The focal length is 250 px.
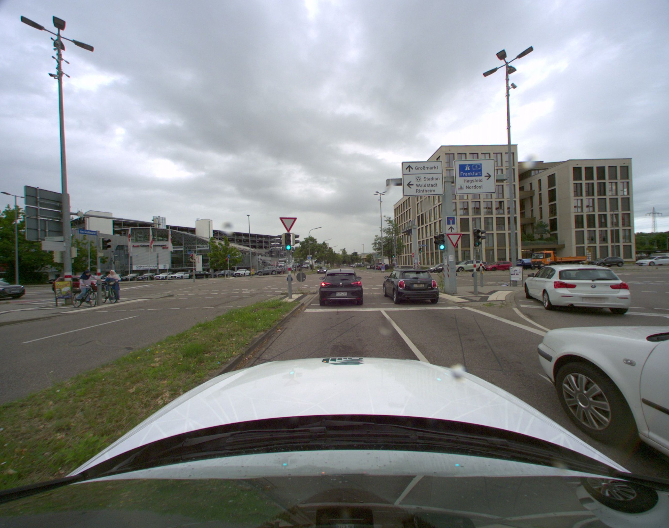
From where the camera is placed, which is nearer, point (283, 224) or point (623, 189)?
point (283, 224)

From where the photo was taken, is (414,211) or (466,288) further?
(414,211)

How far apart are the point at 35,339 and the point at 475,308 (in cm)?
1185

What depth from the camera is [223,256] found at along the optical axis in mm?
42126

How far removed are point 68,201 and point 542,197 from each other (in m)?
84.0

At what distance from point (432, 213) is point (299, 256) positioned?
3462 cm

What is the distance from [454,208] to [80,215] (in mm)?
57393

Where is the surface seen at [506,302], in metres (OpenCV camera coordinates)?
(6.22, 1.46, 9.32)

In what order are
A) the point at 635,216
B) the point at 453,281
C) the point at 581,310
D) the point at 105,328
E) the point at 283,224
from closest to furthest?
the point at 105,328, the point at 581,310, the point at 283,224, the point at 453,281, the point at 635,216

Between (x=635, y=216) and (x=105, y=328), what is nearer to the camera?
(x=105, y=328)

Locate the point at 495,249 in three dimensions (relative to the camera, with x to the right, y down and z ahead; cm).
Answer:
(3398, -273, 5442)

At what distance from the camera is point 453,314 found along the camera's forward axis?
7523 millimetres

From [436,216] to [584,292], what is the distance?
56218mm

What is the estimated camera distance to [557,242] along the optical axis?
57703 millimetres

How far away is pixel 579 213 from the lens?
55.3 metres

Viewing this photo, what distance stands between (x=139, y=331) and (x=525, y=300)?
12.7 metres

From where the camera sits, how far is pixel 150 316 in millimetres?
8408

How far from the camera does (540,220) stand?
63.8 metres

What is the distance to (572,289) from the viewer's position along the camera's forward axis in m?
7.12

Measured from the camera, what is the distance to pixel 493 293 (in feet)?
39.7

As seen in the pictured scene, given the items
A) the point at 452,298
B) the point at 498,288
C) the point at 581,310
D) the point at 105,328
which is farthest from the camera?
the point at 498,288

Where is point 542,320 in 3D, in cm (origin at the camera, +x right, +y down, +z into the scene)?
(528, 148, 651)

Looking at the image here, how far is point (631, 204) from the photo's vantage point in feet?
183
